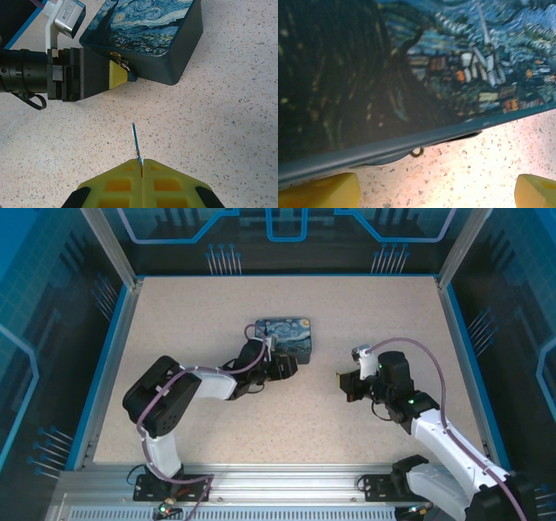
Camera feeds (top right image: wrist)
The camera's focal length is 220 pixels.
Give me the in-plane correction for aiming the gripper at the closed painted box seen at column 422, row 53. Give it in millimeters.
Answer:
4 mm to the left; 59 mm up
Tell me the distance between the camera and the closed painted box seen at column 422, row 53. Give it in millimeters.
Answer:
54 mm
